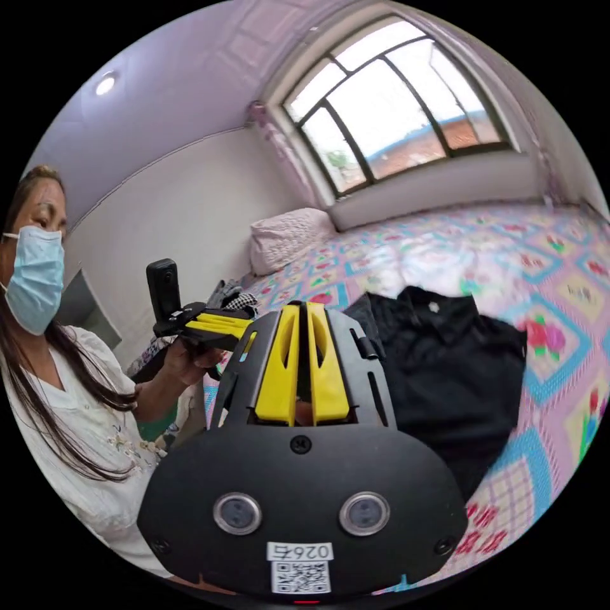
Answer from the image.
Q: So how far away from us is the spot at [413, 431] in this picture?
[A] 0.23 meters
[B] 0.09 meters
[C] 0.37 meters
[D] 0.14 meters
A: A
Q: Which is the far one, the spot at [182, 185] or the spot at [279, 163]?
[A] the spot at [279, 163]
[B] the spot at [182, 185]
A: A
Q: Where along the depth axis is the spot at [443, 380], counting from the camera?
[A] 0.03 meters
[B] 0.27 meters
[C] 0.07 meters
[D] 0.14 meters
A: B
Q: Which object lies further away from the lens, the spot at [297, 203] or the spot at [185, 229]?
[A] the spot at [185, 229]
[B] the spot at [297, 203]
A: B
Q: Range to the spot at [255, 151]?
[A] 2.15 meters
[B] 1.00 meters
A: A
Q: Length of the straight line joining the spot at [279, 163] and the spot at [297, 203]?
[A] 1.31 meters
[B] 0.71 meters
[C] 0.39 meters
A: B
